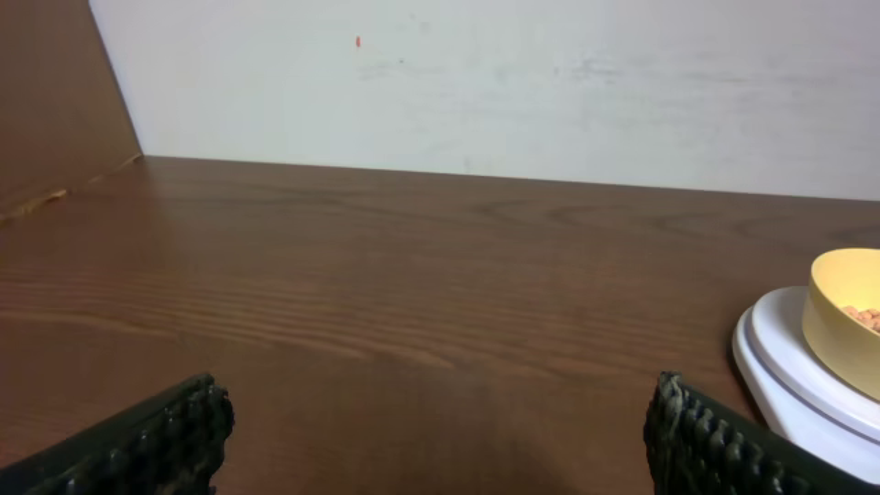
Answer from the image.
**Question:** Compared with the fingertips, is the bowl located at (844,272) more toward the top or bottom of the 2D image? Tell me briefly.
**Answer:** The bowl located at (844,272) is closer to the top edge than the fingertips.

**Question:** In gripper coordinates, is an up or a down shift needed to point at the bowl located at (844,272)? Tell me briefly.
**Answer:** Shift down.

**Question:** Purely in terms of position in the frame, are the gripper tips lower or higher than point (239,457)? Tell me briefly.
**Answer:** The gripper tips are higher in the frame.

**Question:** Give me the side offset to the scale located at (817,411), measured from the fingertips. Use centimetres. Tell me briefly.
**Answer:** I'd say 21.9 cm to the right.

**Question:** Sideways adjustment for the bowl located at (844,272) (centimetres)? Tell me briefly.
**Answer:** 27.3 cm to the right or so.

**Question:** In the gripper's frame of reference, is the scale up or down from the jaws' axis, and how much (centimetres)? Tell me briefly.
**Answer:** Target offset 12.7 cm down.

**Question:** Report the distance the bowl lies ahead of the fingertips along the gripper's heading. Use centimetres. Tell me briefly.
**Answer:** Around 19.2 cm to go.

